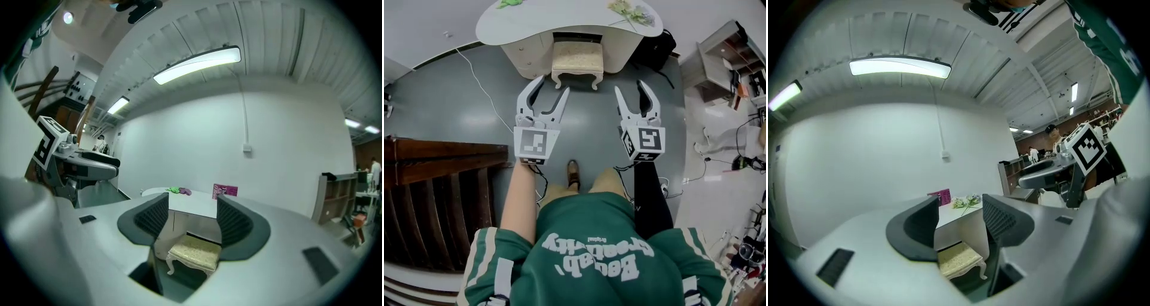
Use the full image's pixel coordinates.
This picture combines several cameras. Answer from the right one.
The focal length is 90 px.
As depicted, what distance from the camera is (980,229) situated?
25.87 inches

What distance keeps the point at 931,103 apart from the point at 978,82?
3.182 feet

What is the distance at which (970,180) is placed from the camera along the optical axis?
1.233 metres

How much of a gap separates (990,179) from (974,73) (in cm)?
181.2

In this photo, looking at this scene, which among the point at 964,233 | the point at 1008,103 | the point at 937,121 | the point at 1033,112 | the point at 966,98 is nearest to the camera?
the point at 964,233

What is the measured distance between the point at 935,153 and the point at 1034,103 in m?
3.242

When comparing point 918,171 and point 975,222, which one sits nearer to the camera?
point 975,222

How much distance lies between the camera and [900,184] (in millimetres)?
843

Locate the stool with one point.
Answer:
(957, 258)

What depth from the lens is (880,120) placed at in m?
0.885

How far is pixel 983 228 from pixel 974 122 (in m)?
1.536

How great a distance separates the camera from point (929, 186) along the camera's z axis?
0.976m

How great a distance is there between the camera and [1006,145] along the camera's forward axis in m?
1.854

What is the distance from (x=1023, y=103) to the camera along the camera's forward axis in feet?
6.992

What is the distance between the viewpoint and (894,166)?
86.0 centimetres

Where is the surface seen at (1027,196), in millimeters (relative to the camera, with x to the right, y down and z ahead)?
(1105, 731, 1156)

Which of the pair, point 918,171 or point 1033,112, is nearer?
point 918,171

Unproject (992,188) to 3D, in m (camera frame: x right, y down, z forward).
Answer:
(0.540, 0.599, 1.377)
